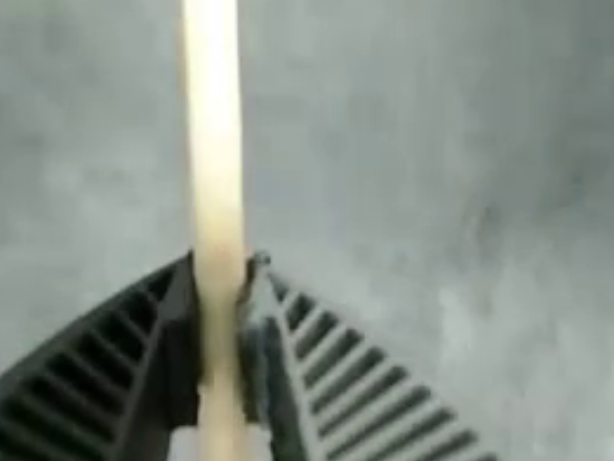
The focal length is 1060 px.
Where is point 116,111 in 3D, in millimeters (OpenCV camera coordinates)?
(-44, -28, 244)

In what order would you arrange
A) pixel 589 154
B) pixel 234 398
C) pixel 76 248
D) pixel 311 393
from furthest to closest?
pixel 76 248
pixel 589 154
pixel 234 398
pixel 311 393

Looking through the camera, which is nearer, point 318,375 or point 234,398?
point 318,375

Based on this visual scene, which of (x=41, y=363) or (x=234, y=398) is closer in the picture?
(x=41, y=363)

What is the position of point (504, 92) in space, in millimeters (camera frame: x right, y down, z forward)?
(41, -29, 222)

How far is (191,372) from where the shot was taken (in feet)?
0.413

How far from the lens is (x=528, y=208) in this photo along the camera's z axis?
22.4 centimetres

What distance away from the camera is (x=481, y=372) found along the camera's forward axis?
0.758ft

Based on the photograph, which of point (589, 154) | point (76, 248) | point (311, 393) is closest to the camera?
point (311, 393)

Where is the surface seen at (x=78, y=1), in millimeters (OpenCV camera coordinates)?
(-53, -53, 243)

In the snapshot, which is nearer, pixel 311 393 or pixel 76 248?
pixel 311 393

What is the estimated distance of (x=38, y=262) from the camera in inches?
9.97

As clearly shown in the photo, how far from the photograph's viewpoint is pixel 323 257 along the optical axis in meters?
0.236

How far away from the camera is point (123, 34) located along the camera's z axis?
241 millimetres

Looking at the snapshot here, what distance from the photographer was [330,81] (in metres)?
0.231

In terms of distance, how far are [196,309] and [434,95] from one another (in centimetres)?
11.1

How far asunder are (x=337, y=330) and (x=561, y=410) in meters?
0.126

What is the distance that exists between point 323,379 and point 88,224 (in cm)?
15.2

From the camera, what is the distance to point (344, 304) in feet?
0.776

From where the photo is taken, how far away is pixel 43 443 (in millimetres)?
100

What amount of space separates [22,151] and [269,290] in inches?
5.63

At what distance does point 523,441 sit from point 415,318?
0.033 m
